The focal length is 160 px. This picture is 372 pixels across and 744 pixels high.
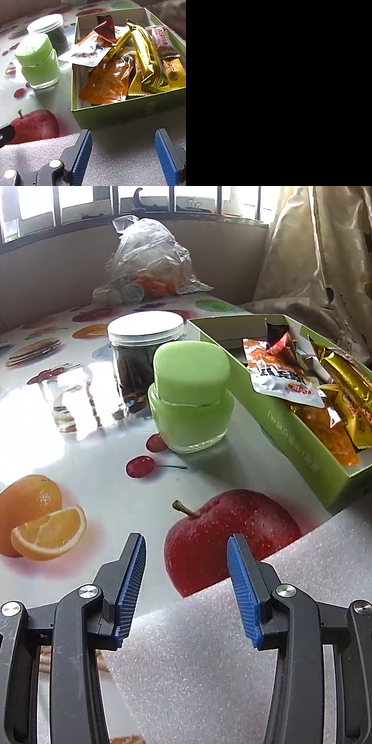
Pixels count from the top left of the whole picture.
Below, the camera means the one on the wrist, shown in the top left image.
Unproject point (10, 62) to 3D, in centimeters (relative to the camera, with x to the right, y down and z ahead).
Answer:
(-18.2, -6.4, 30.9)

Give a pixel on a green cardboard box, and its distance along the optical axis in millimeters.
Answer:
[184, 91], 132 millimeters

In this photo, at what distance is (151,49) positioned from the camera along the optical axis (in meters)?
0.160

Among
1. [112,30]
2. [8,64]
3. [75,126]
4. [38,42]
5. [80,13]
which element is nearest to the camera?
[75,126]

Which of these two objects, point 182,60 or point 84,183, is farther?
point 182,60

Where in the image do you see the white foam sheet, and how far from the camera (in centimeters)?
[128, 174], 11.9 centimeters

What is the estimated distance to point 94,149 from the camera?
0.465 feet

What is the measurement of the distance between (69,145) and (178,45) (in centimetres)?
18.9

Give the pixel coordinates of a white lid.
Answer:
(50, 27)

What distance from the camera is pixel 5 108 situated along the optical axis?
0.215m

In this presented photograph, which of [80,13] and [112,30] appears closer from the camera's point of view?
[112,30]

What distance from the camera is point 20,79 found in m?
0.255

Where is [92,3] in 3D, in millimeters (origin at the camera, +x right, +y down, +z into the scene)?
(-15, -326, 516)

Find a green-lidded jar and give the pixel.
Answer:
(38, 60)

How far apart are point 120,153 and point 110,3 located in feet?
1.594

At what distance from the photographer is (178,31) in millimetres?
517

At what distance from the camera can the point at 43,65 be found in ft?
0.650

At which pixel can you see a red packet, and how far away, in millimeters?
(106, 28), 207 millimeters

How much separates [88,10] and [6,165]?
1.508ft

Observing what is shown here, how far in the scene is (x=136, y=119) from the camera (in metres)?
0.151

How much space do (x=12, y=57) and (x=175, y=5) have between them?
59.7 cm

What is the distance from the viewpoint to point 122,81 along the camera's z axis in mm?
189
